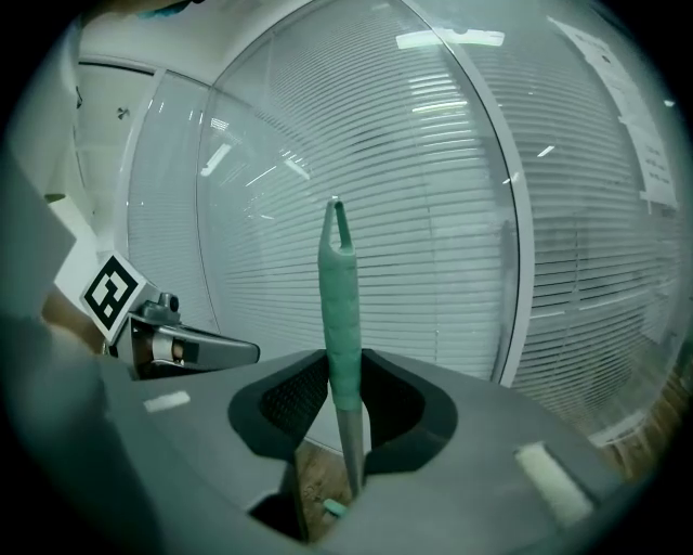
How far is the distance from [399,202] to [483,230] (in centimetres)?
18.8

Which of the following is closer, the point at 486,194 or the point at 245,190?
the point at 486,194

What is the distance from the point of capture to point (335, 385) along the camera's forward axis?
0.100m

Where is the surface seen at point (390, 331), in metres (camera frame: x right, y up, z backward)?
(0.110, -0.152, -0.387)

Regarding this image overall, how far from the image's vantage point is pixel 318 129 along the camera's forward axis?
36.8 cm

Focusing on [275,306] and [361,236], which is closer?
[361,236]

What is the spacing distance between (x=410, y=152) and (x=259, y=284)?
0.611 meters

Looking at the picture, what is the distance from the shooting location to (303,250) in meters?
0.450

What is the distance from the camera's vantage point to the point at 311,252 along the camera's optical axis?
0.441m

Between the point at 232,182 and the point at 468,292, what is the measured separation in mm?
877

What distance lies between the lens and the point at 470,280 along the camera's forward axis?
0.297m

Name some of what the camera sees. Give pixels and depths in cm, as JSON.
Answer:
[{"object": "broom", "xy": [339, 293], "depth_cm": 9.4}]

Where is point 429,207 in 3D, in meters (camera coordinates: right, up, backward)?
(0.174, 0.132, -0.308)

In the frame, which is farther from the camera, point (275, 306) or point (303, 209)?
point (275, 306)

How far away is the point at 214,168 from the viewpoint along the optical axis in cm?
60.4

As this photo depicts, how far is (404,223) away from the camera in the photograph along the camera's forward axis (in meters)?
0.335

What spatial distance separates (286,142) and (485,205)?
0.564m

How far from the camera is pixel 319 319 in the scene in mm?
469
